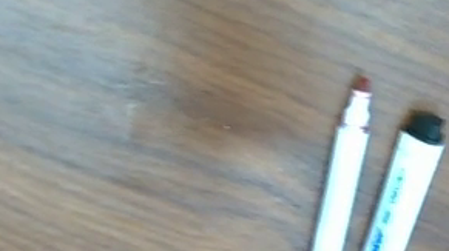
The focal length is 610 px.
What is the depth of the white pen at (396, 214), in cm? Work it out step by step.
True size ~ 1.3 cm
Edge pixels: (377, 207), (415, 221)
Size in the image = sqrt((415 - 377)**2 + (221 - 207)**2) = 40 px
Distance = focal length * true size / size in the image = 610 * 1.3 / 40 = 19.8 cm
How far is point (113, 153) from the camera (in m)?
0.19
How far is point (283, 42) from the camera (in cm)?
17.9
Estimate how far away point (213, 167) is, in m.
0.20
